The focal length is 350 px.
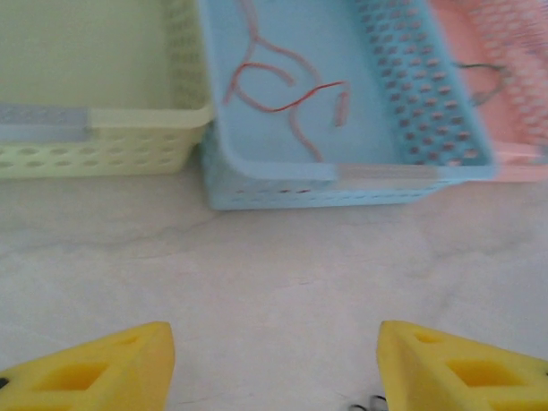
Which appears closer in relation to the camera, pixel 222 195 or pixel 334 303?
pixel 222 195

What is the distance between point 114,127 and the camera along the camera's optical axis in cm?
16.6

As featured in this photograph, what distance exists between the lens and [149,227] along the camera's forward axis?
9.20 inches

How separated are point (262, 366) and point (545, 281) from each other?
31.4 centimetres

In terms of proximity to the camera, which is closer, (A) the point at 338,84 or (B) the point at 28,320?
(B) the point at 28,320

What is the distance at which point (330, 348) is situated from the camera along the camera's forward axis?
0.246m

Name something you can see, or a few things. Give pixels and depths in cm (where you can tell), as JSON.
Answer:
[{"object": "table", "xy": [286, 269], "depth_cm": 25.8}, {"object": "red cable", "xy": [300, 98]}, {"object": "blue basket", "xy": [368, 175], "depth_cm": 20.6}]

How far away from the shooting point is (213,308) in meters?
0.228

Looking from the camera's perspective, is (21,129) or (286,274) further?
(286,274)

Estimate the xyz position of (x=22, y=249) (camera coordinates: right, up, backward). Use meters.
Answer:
(-0.147, -0.026, -0.202)

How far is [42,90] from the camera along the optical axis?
0.239 metres

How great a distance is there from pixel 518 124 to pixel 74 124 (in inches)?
19.12

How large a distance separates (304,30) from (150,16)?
0.154m

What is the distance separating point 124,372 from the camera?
0.066 meters

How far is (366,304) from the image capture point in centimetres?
27.0

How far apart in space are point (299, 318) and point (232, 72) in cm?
21.1

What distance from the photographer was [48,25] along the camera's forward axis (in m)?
0.260

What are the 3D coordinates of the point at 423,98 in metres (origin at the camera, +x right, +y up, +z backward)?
(0.132, 0.095, -0.311)
